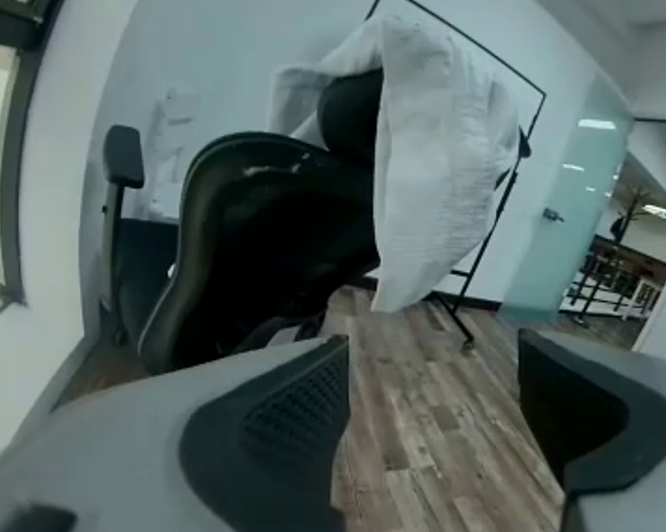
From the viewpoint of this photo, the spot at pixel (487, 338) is 1.78 m away.
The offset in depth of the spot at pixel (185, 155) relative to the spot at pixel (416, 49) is 1.14 m.
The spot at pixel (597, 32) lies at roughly 1.14 m from the camera.
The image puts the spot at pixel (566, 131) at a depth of 1.52 m.
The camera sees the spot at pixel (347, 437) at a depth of 0.97 m.
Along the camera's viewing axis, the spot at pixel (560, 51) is 1.23 m out.
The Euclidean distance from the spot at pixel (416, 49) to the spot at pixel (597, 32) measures 2.93 m.
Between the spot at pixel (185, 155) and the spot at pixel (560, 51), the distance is 2.61 m.
